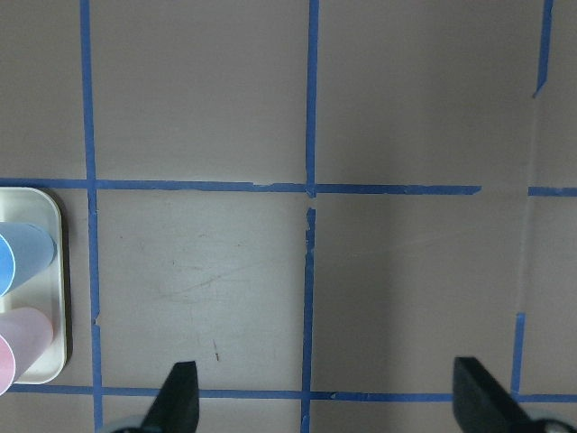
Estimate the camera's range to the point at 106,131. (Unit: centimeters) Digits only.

45.3

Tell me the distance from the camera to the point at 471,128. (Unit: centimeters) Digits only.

45.0

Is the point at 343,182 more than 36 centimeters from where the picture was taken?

Yes.

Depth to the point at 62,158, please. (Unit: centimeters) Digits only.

45.6

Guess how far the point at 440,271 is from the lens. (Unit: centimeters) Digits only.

46.9

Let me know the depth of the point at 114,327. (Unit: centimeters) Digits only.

47.8

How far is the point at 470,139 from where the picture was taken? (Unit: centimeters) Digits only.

45.2

